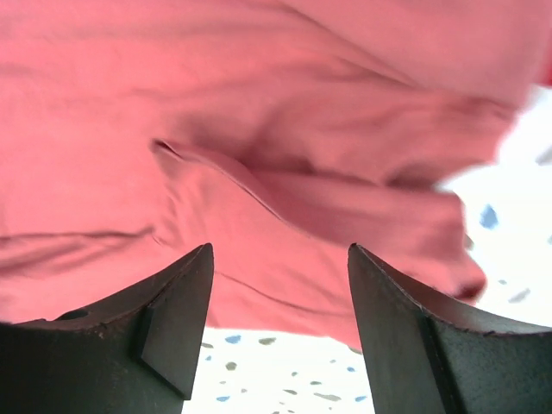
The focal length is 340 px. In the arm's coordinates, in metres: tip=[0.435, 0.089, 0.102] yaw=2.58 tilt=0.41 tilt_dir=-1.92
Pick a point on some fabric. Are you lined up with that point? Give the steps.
Fabric: pixel (282, 133)
Where the gripper would land: (293, 179)
Offset right in the picture ≈ -0.007 m
Offset up in the picture ≈ 0.031 m
Picture right, in the arm's axes = (cos(yaw), sin(yaw)) = (cos(2.58), sin(2.58)) = (-0.846, 0.533)
Picture up, in the arm's axes = (-sin(yaw), cos(yaw)) = (-0.533, -0.846)
Move = offset right · picture right + offset up · picture up = -0.007 · (-0.846, 0.533) + 0.031 · (-0.533, -0.846) = (-0.011, -0.030) m
Target = tip + move = (0.435, 0.089) + (-0.011, -0.030) = (0.424, 0.059) m
Length of the move = √((-0.011)² + (-0.030)²) = 0.032 m
Lined up (within 0.02 m)? 0.032 ≥ 0.02, so no
